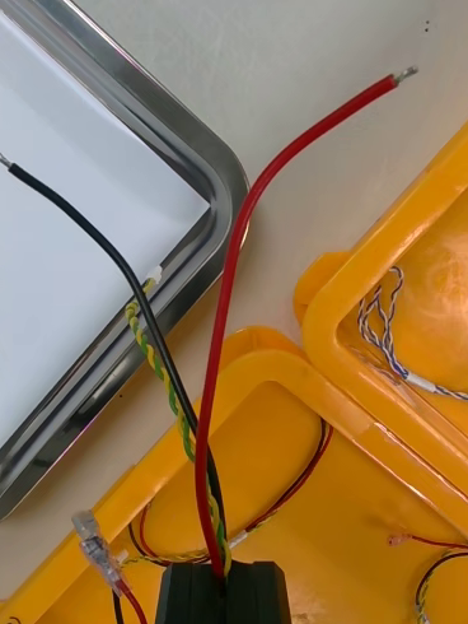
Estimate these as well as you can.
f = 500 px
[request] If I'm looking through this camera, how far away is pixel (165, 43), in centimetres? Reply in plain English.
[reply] Seen from the camera, pixel (165, 43) lies at a depth of 24.7 centimetres.
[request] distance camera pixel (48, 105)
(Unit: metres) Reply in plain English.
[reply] The camera sees pixel (48, 105) at a depth of 0.247 metres.
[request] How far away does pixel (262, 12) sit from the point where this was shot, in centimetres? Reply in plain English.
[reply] From where the picture was taken, pixel (262, 12) is about 24.6 centimetres away.
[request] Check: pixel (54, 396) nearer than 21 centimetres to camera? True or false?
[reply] False.
